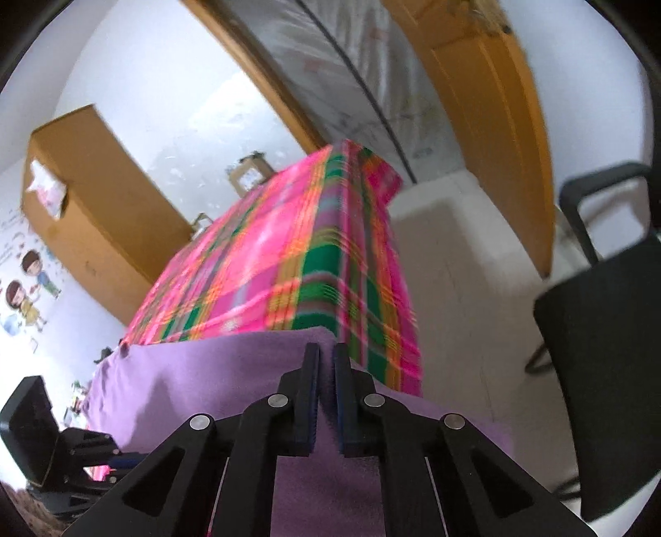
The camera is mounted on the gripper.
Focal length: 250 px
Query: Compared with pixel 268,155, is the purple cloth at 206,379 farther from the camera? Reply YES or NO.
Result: NO
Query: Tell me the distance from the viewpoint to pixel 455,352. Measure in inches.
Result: 30.2in
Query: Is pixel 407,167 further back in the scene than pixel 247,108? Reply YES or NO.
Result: YES
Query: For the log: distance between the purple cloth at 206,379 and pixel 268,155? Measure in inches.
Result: 52.4in
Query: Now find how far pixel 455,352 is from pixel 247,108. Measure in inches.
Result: 57.0in
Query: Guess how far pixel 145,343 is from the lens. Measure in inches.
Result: 15.7in
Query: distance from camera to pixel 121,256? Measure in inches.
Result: 40.8in
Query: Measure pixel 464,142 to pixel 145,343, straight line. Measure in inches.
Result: 62.7in
